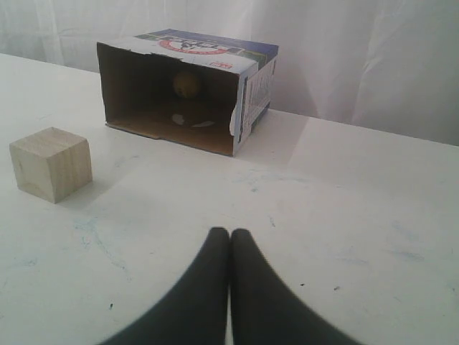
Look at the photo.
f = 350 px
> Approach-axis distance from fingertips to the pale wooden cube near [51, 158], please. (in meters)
0.278 m in the pointing direction.
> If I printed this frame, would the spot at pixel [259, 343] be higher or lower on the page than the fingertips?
The spot at pixel [259, 343] is lower in the frame.
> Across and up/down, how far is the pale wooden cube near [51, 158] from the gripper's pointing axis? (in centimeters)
The gripper should go 19.6 cm to the left and 6.9 cm down.
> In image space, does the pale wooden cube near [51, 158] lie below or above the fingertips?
In the photo, the pale wooden cube near [51, 158] is above the fingertips.
